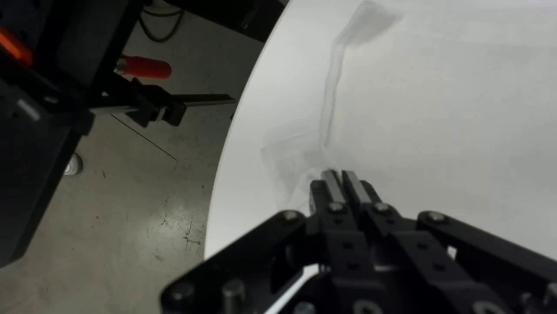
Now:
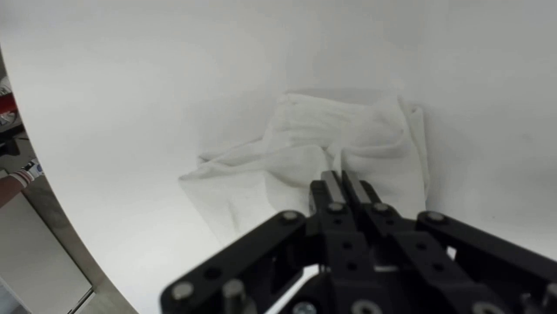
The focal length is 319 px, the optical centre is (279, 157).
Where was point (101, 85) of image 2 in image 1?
[411, 84]
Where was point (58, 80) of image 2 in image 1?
[353, 62]
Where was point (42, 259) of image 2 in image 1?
out of view
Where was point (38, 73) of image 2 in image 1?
[331, 47]
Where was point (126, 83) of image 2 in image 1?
[452, 91]
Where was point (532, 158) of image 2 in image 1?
out of view
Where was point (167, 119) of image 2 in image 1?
[478, 144]
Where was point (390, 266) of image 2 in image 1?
on the gripper
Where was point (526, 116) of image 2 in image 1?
out of view
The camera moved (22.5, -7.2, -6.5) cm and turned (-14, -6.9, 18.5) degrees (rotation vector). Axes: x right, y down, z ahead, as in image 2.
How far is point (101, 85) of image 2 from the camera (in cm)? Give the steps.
Match in image 1: (411, 84)
Lens distortion: small
With the camera's turn undone = (411, 84) rotated by (14, 6.9, -18.5) degrees = (426, -65)
Shift in x = 426 - 101 = 325 px
Pixels from centre = 426 - 279 = 147 px
Depth = (focal length · move right - pixels from centre · move ahead) / shift = (319 · 22.5 - 147 · (-6.5)) / 325 = (7177.5 - (-955.5)) / 325 = 8133 / 325 = 25.0 cm
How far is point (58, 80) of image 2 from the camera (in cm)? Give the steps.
Match in image 1: (353, 62)
Lens distortion: small
With the camera's turn undone = (353, 62) rotated by (14, 6.9, -18.5) degrees = (353, -65)
Shift in x = 353 - 58 = 295 px
Pixels from centre = 353 - 279 = 74 px
Depth = (focal length · move right - pixels from centre · move ahead) / shift = (319 · 22.5 - 74 · (-6.5)) / 295 = (7177.5 - (-481)) / 295 = 7658.5 / 295 = 26.0 cm
